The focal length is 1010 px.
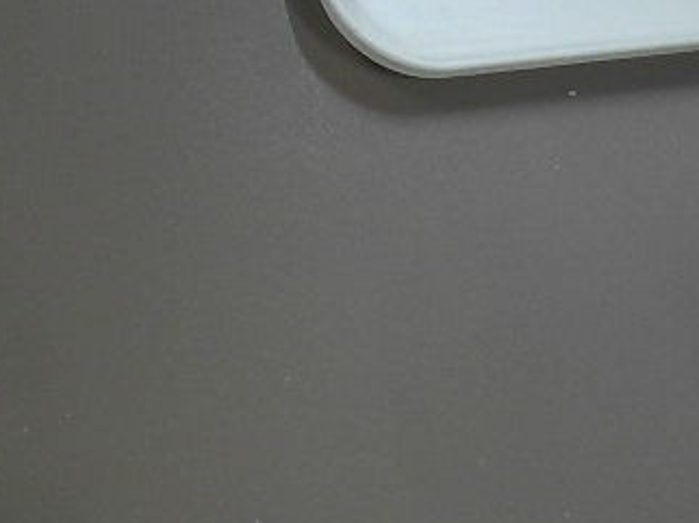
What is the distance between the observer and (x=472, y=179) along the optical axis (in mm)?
316

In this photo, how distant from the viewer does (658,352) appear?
31.7 centimetres

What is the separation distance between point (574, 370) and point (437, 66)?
102 mm

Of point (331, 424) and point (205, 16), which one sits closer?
point (331, 424)

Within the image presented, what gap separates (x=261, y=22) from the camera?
1.018ft

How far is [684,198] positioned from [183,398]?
180mm

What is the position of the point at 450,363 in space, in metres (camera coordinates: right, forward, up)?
(0.030, 0.295, -0.030)

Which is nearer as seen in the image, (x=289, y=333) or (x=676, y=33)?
(x=289, y=333)

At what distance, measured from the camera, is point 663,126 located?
1.129ft

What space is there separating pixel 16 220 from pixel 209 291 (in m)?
0.054

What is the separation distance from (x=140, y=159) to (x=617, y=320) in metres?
0.153

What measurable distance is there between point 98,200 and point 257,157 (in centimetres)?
4.7

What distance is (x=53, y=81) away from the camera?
0.285m

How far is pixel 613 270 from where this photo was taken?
12.64 inches

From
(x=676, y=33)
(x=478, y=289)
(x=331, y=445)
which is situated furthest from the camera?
(x=676, y=33)

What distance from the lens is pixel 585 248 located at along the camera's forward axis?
0.320 meters

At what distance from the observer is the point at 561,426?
0.299 metres

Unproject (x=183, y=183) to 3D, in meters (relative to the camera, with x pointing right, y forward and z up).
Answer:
(-0.047, 0.287, 0.022)

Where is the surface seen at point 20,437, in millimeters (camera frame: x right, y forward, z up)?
(-83, 253, -44)

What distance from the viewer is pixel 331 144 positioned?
30.5 centimetres

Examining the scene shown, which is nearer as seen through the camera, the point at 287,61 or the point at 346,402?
the point at 346,402

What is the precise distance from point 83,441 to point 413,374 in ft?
0.308

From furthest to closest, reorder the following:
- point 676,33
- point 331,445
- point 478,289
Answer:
point 676,33, point 478,289, point 331,445
